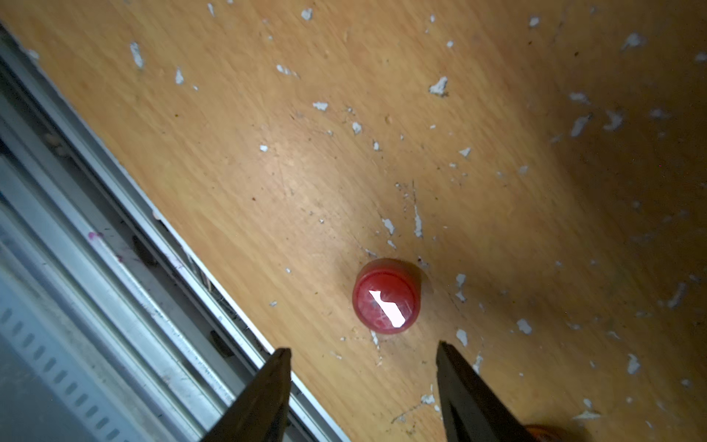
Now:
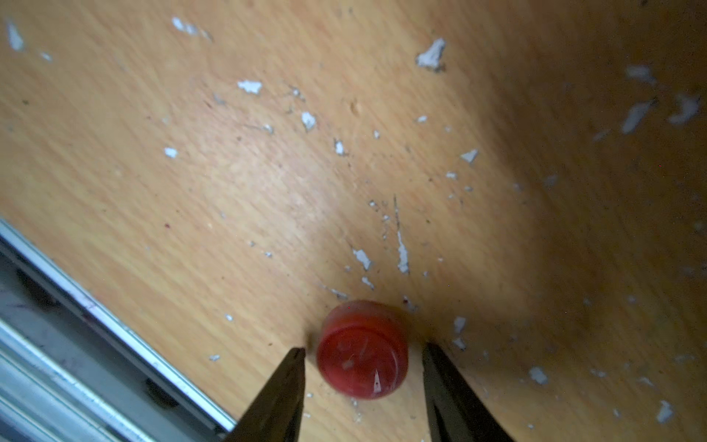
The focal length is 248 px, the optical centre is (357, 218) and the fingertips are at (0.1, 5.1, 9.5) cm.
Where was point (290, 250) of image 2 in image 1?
[337, 218]
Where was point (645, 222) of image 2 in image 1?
[595, 200]
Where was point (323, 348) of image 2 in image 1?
[357, 292]
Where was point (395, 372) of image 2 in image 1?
[410, 312]
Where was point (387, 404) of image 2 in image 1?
[404, 350]
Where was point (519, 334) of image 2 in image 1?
[507, 289]
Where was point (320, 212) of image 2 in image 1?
[360, 190]
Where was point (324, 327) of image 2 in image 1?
[358, 278]
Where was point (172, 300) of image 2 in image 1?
[249, 255]
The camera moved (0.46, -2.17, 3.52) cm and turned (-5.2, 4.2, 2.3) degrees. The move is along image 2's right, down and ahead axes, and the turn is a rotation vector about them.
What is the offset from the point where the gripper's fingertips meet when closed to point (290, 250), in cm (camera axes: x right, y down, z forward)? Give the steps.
Match in image 1: (337, 218)
Lens distortion: small
Without the rotation = (337, 218) rotated by (5.2, -4.2, -2.3) degrees = (318, 197)
Parallax in y = 197 - 250 = -53 px
Pixels from centre = 197 - 218 = -21 px
Depth = (focal length * move down - pixels from centre * move ahead) / parallax = (248 * (-2.17) - (-21) * 3.52) / (-53) = (-538.16 - (-73.92)) / (-53) = -464.24 / (-53) = 8.8 cm
Right of the camera = (x - centre x) * depth / focal length = (290 - 357) * 8.8 / 248 = -2.4 cm
Down from the camera = (y - centre y) * depth / focal length = (250 - 218) * 8.8 / 248 = 1.1 cm
From the fingertips = (right, down, depth) - fingertips = (-2.4, 1.1, 8.8) - (0.1, 5.1, 9.5) = (-2.5, -4.0, -0.7) cm
Between the fingers? no
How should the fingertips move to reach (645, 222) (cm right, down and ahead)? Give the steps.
Match in image 1: (595, 200)
Lens distortion: small
Without the rotation = (595, 200) rotated by (5.2, -4.2, -2.3) degrees = (564, 170)
Parallax in x = 564 - 645 = -81 px
Pixels from centre = 564 - 357 = 207 px
Depth = (focal length * move right - pixels from centre * move ahead) / parallax = (248 * 0.46 - 207 * 3.52) / (-81) = (114.08 - 728.64) / (-81) = -614.56 / (-81) = 7.6 cm
Right of the camera = (x - centre x) * depth / focal length = (645 - 357) * 7.6 / 248 = 8.8 cm
Down from the camera = (y - centre y) * depth / focal length = (222 - 218) * 7.6 / 248 = 0.1 cm
From the fingertips = (right, down, depth) - fingertips = (8.8, 0.1, 7.6) - (0.1, 5.1, 9.5) = (8.7, -5.0, -1.9) cm
Between the fingers? no
